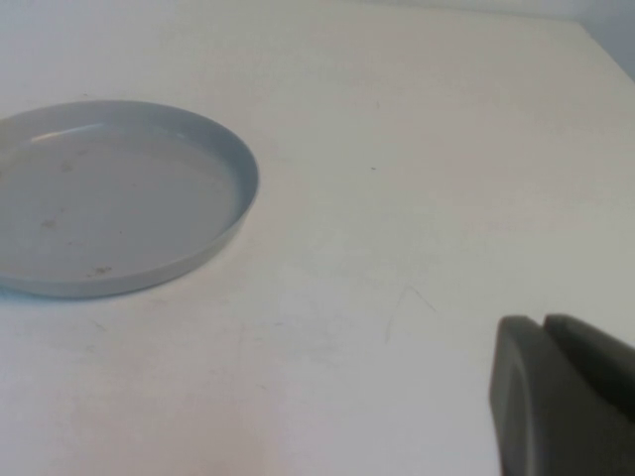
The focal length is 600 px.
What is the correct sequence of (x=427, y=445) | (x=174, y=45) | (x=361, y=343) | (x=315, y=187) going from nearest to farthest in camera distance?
(x=427, y=445) → (x=361, y=343) → (x=315, y=187) → (x=174, y=45)

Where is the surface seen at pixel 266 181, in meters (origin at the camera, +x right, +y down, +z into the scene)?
(-0.033, -0.047, 0.405)

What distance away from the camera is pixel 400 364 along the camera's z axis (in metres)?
0.292

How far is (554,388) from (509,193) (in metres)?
0.354

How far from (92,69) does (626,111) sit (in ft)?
1.538

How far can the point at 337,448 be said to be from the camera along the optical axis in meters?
0.254

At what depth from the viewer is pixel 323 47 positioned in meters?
0.599

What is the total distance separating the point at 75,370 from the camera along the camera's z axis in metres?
0.273

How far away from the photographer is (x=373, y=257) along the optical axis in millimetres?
353

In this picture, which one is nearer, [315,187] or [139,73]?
[315,187]

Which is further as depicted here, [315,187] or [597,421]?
[315,187]

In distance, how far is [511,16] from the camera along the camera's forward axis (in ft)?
2.405

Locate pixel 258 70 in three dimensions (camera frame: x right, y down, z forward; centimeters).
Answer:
(-5.1, -16.1, 54.1)

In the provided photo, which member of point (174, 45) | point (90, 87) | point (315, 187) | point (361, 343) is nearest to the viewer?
point (361, 343)

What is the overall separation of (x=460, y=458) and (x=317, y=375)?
72 millimetres

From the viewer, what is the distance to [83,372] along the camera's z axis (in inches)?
10.75

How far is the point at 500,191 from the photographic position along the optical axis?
0.422m

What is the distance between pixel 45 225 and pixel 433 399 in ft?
0.760

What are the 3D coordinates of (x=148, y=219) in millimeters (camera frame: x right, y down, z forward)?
(-98, -18, 355)

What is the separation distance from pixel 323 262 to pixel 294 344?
0.215 feet

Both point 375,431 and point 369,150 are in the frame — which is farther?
point 369,150

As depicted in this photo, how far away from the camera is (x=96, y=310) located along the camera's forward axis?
30.2 cm

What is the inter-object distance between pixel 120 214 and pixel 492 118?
0.318m
